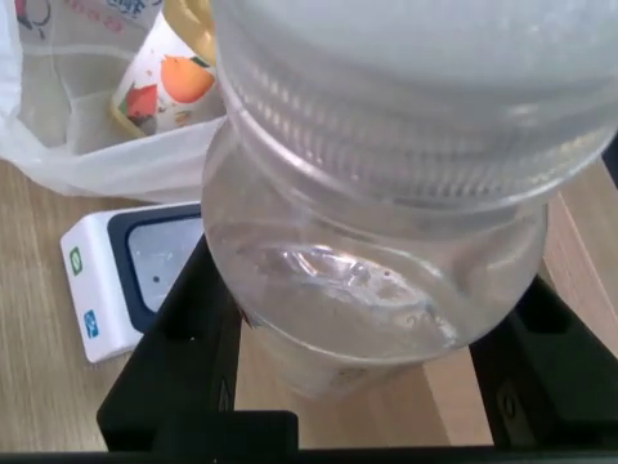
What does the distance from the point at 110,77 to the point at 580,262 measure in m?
0.409

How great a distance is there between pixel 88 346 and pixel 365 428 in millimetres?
281

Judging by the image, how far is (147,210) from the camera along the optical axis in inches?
11.69

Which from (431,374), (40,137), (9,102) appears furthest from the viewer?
(431,374)

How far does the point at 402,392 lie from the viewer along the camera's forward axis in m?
0.481

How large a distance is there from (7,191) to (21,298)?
0.079 meters

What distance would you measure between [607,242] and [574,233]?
58 millimetres

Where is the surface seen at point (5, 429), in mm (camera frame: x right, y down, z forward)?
(-185, 120, 253)

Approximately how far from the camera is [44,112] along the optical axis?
33.7cm

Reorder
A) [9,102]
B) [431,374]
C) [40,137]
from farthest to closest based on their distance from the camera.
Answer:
1. [431,374]
2. [40,137]
3. [9,102]

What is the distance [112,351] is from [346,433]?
9.95 inches

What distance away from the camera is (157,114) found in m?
0.350

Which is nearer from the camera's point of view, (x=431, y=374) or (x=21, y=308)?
(x=21, y=308)

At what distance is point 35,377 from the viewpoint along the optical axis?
27.2cm

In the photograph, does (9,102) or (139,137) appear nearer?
(9,102)

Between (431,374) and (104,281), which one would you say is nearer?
(104,281)

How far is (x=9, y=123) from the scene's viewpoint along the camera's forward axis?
23.8 centimetres

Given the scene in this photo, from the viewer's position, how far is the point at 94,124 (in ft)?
1.179

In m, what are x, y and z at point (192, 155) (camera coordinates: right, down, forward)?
(-0.084, -0.055, 0.302)

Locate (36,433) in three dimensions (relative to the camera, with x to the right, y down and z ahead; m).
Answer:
(-0.171, 0.127, 0.262)

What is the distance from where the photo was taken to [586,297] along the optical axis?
0.900ft

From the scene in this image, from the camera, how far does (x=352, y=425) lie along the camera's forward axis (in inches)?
16.48

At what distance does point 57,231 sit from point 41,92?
0.402ft
